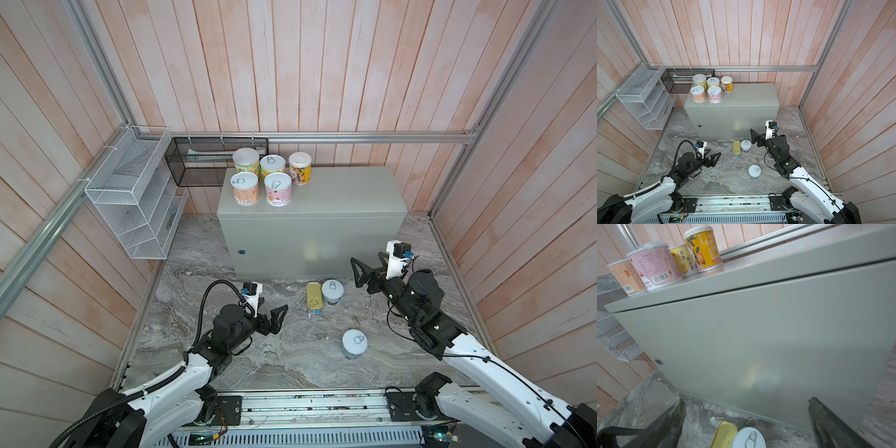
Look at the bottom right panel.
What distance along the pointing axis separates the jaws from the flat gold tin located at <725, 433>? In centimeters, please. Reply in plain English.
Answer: For the fingertips to be even with the flat gold tin located at <725, 433>, the arm must advance 10.1 centimeters.
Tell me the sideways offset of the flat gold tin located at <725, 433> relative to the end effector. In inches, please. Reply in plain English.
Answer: Seen from the wrist camera, the flat gold tin located at <725, 433> is offset from the fingertips by 1.8 inches to the left.
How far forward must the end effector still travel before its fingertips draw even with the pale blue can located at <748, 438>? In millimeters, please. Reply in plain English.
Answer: The approach depth from the fingertips to the pale blue can located at <748, 438> is about 80 millimeters.
